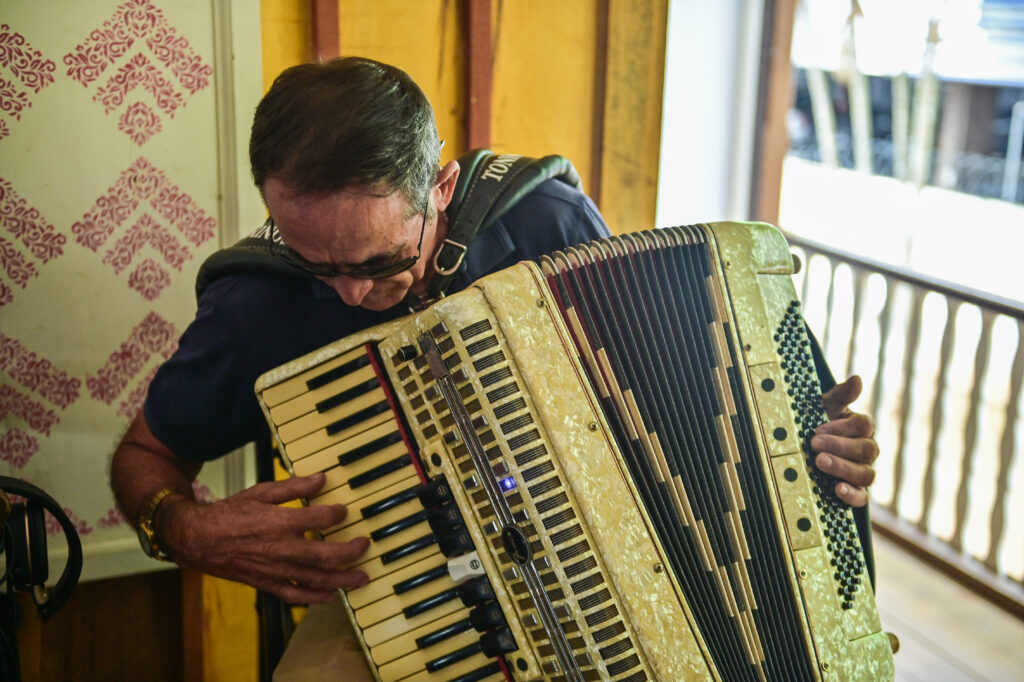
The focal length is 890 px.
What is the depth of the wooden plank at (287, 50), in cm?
190.3
